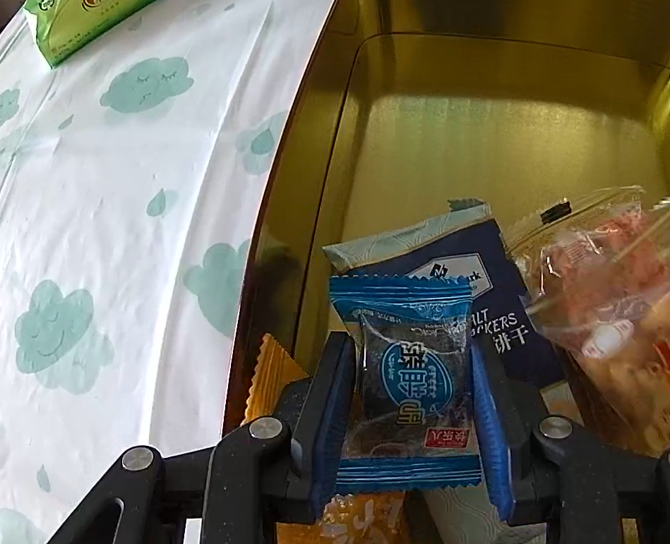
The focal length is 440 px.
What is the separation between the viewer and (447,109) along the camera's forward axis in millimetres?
177

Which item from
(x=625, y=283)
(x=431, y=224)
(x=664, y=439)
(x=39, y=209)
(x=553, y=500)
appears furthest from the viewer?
(x=39, y=209)

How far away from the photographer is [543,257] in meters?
0.127

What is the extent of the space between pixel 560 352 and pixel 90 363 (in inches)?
7.51

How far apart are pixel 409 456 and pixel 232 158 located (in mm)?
146

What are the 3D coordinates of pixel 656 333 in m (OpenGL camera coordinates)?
(0.087, -0.019, -0.095)

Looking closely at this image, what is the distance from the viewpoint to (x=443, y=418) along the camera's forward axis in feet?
0.349

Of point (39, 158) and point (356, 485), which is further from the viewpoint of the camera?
point (39, 158)

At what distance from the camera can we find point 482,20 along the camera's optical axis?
17.2 centimetres

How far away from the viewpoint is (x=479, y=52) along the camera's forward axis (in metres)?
0.183

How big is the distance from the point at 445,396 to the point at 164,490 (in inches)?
2.81

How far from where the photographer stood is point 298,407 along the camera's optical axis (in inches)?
3.64

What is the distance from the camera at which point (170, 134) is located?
8.11 inches

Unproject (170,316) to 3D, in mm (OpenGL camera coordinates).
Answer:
(-69, -19, -172)

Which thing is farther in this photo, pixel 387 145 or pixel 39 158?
pixel 39 158

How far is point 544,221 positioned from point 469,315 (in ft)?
0.141

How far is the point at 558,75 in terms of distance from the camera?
17.1cm

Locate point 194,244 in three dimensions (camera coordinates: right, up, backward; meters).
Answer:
(-0.061, 0.011, -0.181)

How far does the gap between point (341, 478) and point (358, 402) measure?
21 millimetres

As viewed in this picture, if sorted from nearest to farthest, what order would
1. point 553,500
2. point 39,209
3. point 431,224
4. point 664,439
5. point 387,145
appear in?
1. point 553,500
2. point 664,439
3. point 431,224
4. point 387,145
5. point 39,209

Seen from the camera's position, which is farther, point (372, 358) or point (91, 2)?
point (91, 2)

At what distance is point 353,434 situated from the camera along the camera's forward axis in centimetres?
10.9

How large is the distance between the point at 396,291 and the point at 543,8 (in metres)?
0.149
